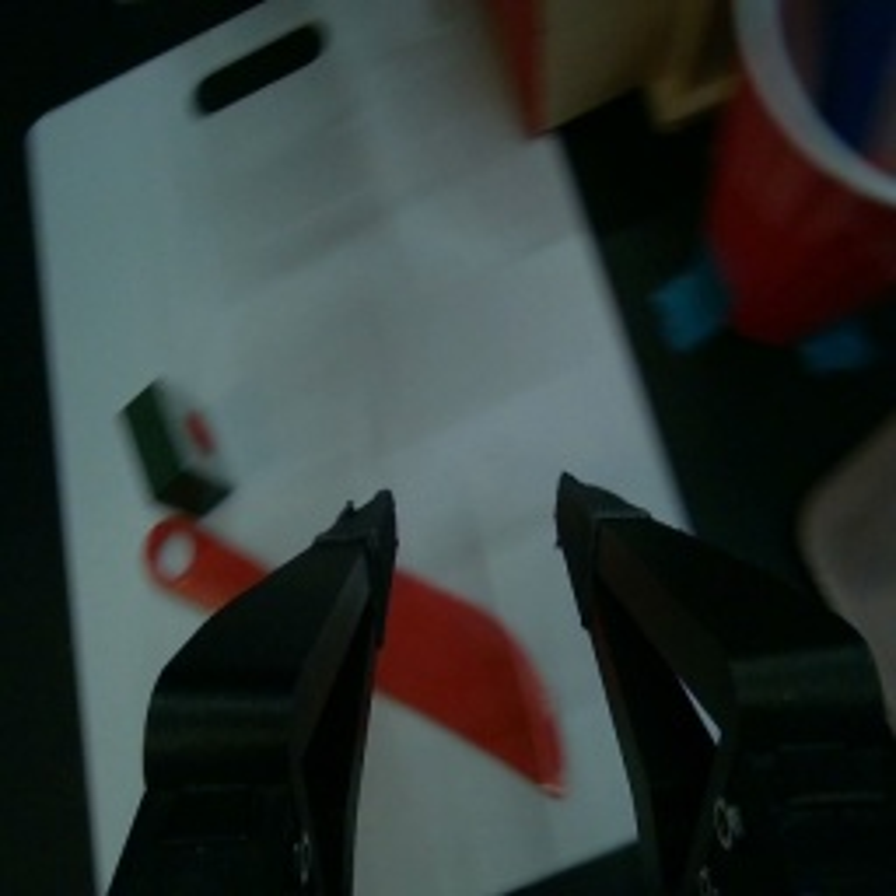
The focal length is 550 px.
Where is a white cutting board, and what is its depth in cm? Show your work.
Pixel: (362, 267)
Edge pixels: (59, 477), (652, 423)
Size in pixels = √((652 - 59)² + (477 - 423)²) = 595 px
Actual size ≈ 28.2 cm
Depth = focal length · actual size / size in pixels = 550 · 28.2 / 595 = 26.1 cm
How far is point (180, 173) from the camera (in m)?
0.291
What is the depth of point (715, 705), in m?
0.076
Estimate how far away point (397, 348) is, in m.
0.253
